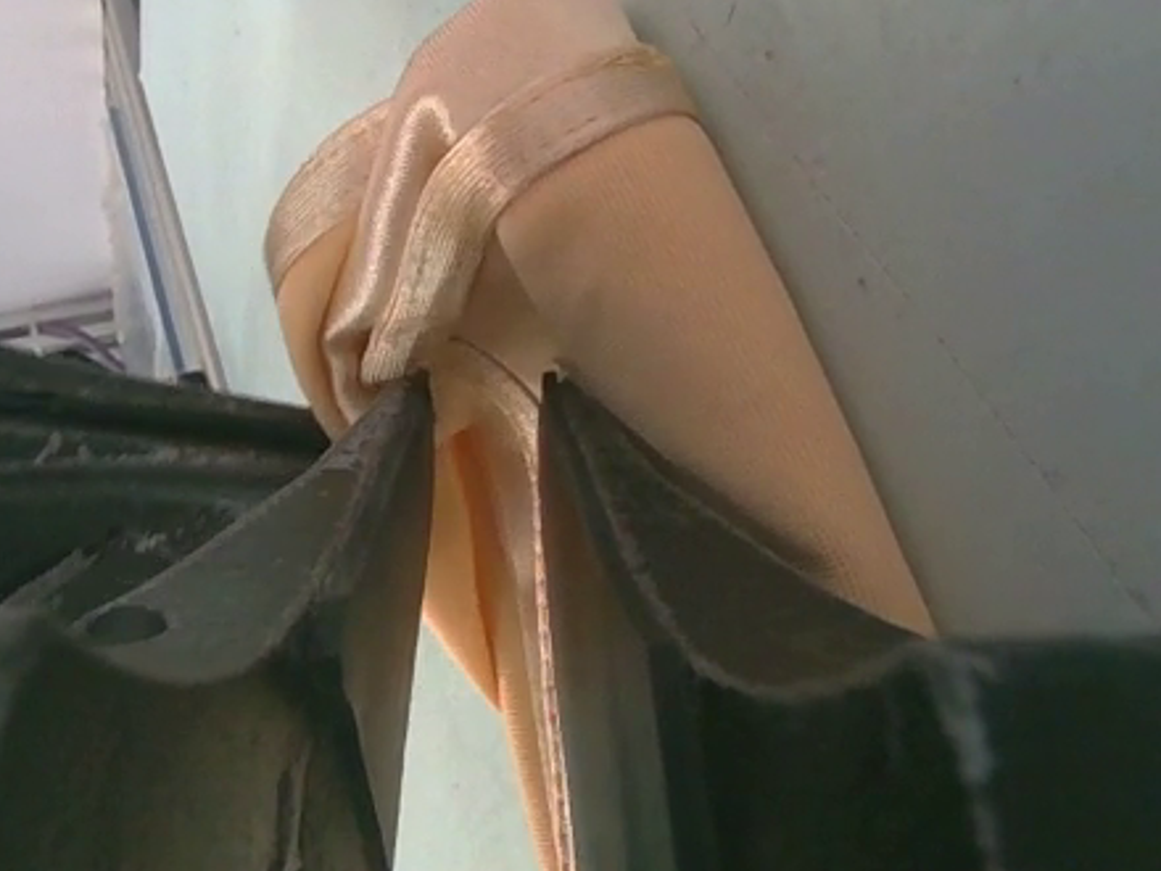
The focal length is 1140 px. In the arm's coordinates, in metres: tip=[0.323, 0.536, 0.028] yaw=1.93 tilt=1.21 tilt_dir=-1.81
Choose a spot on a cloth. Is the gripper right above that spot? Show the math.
Cloth: pixel (513, 238)
Spot straight below the gripper: (482, 395)
Offset right in the picture ≈ 0.023 m
Offset up in the picture ≈ 0.029 m
Picture right, in the arm's axes = (cos(yaw), sin(yaw)) = (cos(1.93), sin(1.93)) = (-0.352, 0.936)
Picture up, in the arm's axes = (-sin(yaw), cos(yaw)) = (-0.936, -0.352)
Move = offset right * picture right + offset up * picture up = 0.023 * (-0.352, 0.936) + 0.029 * (-0.936, -0.352) = (-0.035, 0.011) m
New position = tip + move = (0.323, 0.536) + (-0.035, 0.011) = (0.288, 0.547) m
Length of the move = sqrt((-0.035)^2 + 0.011^2) = 0.037 m
Lined up (within 0.02 m)? 0.037 >= 0.02, so no
